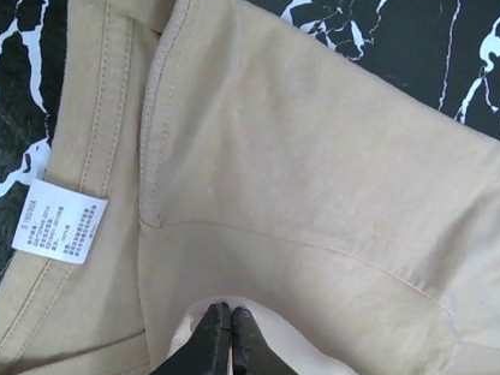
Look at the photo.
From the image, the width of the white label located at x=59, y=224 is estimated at 3 cm.
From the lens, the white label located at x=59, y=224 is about 19 cm away.
